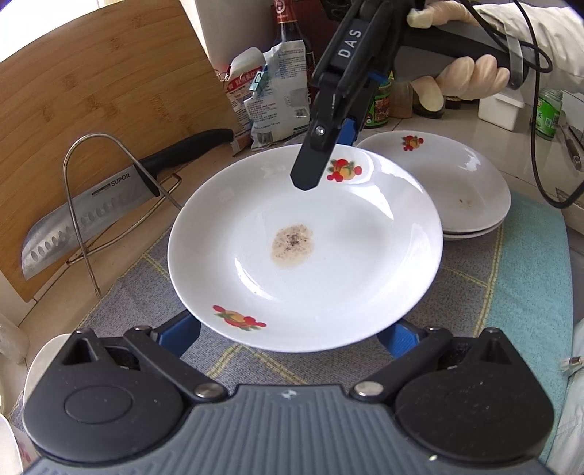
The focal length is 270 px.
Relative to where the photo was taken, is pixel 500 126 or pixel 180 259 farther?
pixel 500 126

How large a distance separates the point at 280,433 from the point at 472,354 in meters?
0.07

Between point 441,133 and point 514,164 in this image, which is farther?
point 441,133

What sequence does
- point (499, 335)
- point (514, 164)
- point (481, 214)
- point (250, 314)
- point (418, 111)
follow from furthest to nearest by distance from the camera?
point (418, 111), point (514, 164), point (481, 214), point (250, 314), point (499, 335)

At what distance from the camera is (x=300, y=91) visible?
14.72 inches

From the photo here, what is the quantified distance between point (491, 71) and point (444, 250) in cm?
16.3

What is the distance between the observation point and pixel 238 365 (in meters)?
0.18

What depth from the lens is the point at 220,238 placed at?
0.19 meters

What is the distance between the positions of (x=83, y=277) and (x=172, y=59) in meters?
0.30

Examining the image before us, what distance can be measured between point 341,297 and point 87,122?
298 mm

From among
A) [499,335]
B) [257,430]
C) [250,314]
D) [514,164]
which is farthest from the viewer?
[514,164]

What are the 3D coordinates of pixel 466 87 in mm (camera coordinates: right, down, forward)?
(123, -110, 135)

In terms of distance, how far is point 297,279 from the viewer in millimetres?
171

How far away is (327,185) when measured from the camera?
8.62 inches

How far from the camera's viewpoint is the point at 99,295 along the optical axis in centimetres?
24.4

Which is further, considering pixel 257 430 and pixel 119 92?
pixel 119 92

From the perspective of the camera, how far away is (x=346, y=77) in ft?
0.37

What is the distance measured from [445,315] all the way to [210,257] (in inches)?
7.19

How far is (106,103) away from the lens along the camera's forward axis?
21.6 centimetres

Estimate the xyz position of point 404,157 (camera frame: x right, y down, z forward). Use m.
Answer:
(0.144, -0.110, 0.308)

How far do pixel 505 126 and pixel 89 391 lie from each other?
65.8 cm

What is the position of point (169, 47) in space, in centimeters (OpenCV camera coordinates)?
(-14.9, -24.7, 24.8)

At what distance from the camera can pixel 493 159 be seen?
12.55 inches
